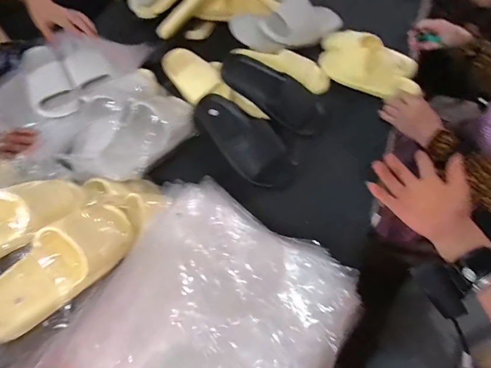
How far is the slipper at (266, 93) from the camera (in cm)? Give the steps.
Opposite edges: (226, 55), (319, 128)
True size across the line of sight ≈ 28.1 cm
Size in pixels = √((319 − 226)² + (128 − 55)²) = 118 px
Focal length ≈ 340 px
Distance = focal length × true size / size in pixels = 340 × 28.1 / 118 = 81.0 cm
